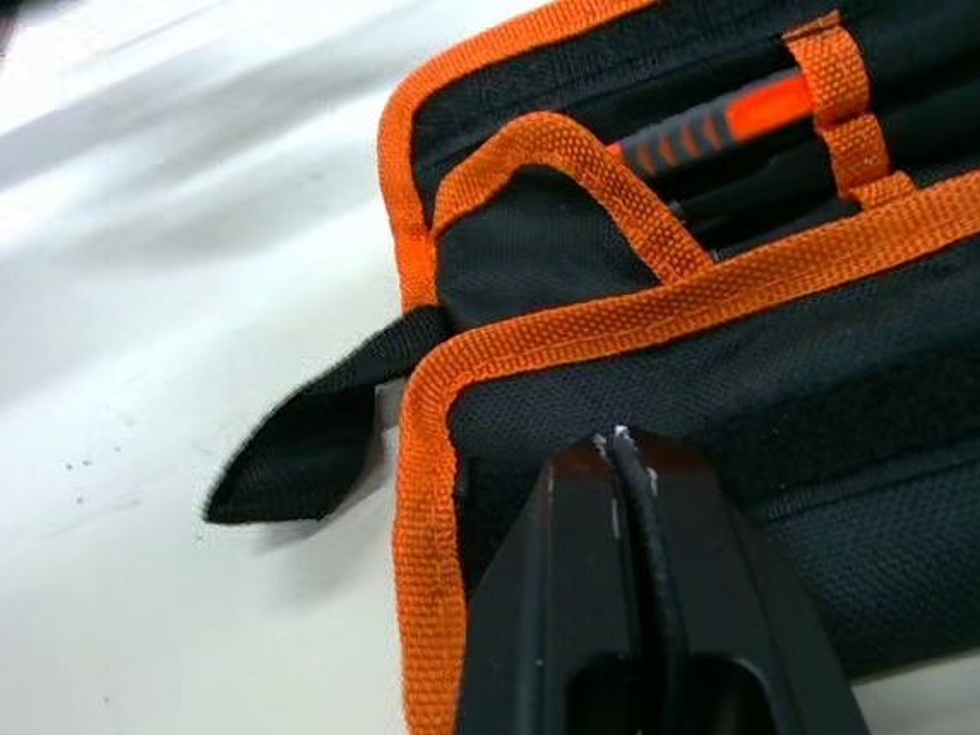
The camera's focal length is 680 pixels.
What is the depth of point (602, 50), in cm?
13.6
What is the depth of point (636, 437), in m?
0.09
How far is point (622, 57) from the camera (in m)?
0.13
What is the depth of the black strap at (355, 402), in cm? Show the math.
True span ≈ 5.5 cm
Endpoints: (247, 521), (439, 311)
Apparent span = √((439 − 247)² + (521 − 311)²) = 285 px
Distance from the camera = focal length × true span / apparent span = 680 × 5.5 / 285 = 13.1 cm
